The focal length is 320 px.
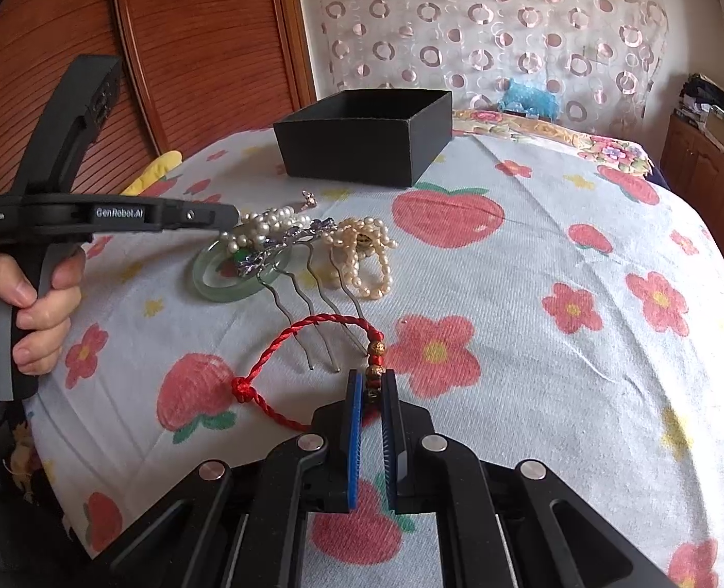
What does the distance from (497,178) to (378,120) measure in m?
0.11

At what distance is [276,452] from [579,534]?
77 millimetres

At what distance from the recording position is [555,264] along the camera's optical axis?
0.16 metres

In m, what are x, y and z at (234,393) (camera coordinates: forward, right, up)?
(0.131, -0.059, -0.045)

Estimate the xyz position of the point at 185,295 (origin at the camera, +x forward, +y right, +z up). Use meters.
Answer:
(0.188, -0.117, 0.000)

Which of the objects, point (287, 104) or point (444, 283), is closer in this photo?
point (444, 283)

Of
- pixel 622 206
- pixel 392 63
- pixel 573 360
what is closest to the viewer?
pixel 573 360

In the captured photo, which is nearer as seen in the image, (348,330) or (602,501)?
(602,501)

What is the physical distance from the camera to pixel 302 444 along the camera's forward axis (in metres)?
0.08

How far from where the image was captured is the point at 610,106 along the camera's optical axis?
47.39 inches

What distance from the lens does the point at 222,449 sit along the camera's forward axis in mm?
115

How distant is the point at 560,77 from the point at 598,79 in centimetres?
24.9

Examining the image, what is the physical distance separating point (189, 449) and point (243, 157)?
34.7 cm

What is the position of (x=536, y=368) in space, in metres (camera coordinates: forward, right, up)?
(0.122, 0.077, -0.033)

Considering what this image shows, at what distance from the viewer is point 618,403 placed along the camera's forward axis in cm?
10.1

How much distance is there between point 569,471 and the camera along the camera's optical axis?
8.9cm

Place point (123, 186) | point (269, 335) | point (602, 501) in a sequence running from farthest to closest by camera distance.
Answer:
point (123, 186) > point (269, 335) > point (602, 501)

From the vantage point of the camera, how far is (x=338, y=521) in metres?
0.09

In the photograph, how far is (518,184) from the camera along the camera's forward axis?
0.755ft

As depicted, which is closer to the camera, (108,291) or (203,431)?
(203,431)

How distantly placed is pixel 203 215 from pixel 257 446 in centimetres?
14.2

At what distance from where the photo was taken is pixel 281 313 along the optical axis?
0.17 meters

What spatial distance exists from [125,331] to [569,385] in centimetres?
26.2
